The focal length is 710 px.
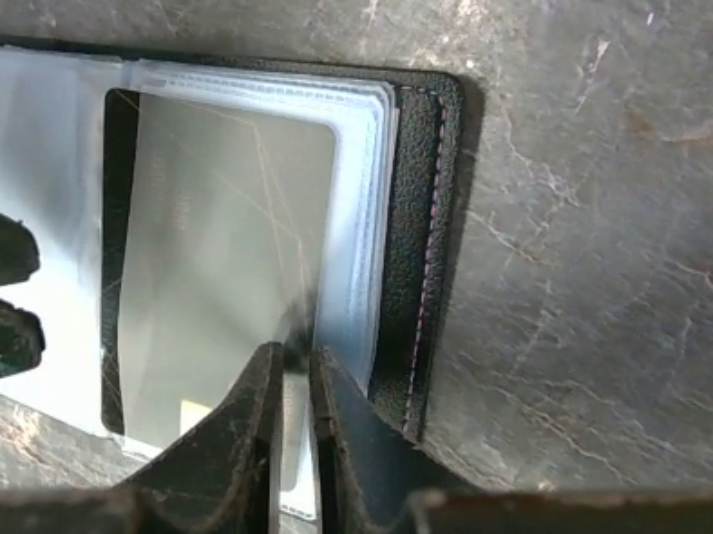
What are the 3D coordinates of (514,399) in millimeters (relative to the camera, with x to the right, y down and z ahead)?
(31, 26, 142)

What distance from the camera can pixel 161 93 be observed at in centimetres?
15.0

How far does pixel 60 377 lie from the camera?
0.182 m

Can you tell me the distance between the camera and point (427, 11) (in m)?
0.133

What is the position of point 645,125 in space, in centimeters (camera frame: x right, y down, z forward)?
(4.8, -2.4, 12.2)

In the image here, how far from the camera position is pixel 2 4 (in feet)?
0.581

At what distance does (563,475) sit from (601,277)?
0.132 ft

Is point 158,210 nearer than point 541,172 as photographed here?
No

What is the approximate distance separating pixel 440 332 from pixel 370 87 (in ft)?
0.165

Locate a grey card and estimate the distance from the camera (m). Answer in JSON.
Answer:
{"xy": [227, 257], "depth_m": 0.151}

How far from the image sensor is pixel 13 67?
0.554 feet

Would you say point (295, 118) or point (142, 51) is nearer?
point (295, 118)

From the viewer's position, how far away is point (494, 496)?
0.035 metres

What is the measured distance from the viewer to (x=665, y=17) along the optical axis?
11.8cm

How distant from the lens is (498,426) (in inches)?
5.68

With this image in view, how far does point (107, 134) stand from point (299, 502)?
0.095m

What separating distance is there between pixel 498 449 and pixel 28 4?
155mm
